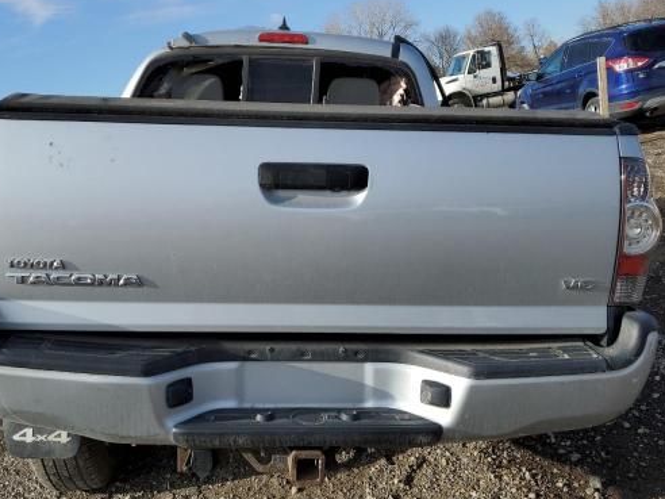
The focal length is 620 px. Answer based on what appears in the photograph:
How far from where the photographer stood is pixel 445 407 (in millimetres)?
2073

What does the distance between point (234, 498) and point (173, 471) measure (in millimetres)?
403

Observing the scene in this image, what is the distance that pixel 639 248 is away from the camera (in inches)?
85.6

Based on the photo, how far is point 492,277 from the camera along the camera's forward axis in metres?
2.14

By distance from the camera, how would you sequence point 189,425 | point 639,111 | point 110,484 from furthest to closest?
point 639,111 → point 110,484 → point 189,425

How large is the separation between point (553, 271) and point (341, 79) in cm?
211

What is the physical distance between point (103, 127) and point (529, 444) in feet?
8.53

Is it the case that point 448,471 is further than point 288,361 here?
Yes

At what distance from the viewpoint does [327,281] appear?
6.87 ft

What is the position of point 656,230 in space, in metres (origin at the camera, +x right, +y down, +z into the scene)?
(1.10, -0.06, 2.17)

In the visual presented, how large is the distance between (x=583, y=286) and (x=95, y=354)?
1667 mm

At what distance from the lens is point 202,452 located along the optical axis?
2.29 meters

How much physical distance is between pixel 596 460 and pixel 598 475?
0.13m

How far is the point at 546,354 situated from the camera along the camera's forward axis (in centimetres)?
215

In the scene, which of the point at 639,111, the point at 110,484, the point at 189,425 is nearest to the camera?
the point at 189,425

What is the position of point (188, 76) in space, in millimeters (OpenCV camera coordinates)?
(-905, -1086, 3869)

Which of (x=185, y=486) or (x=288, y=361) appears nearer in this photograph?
(x=288, y=361)

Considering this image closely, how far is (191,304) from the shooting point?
208cm

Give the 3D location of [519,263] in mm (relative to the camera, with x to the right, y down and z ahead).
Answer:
(633, 46, 2132)

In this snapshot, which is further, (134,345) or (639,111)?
(639,111)

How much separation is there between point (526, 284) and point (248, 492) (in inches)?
65.7

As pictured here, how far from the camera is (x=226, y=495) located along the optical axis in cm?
289

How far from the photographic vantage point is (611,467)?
3.08 m
